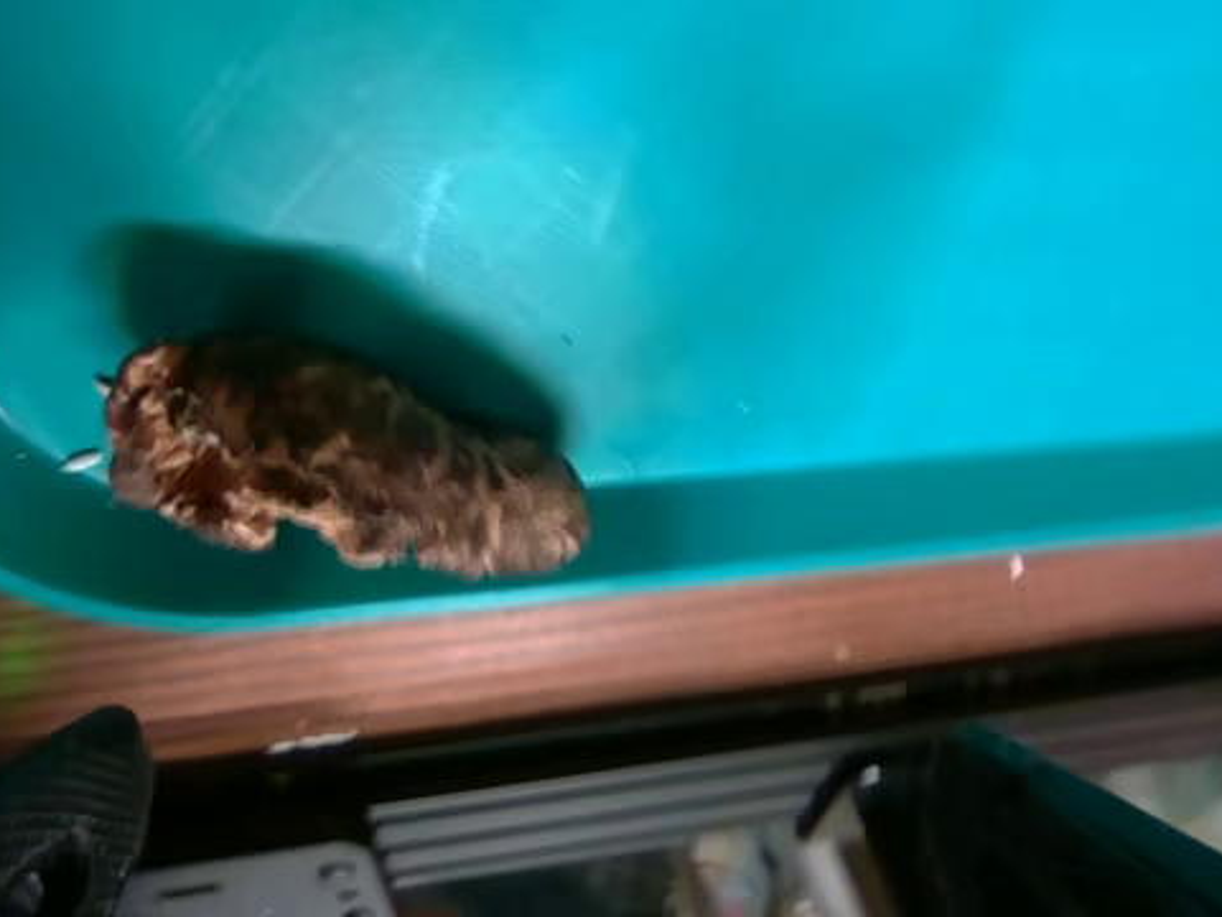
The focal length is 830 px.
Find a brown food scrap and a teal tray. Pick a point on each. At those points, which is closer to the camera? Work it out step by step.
Brown food scrap: pixel (266, 434), depth ≈ 10.3 cm
Teal tray: pixel (887, 263), depth ≈ 12.7 cm
Compare the depths: 10.3 < 12.7
Closer to the camera: brown food scrap
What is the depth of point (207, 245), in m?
0.108
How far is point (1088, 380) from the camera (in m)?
0.154
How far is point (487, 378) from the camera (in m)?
0.132
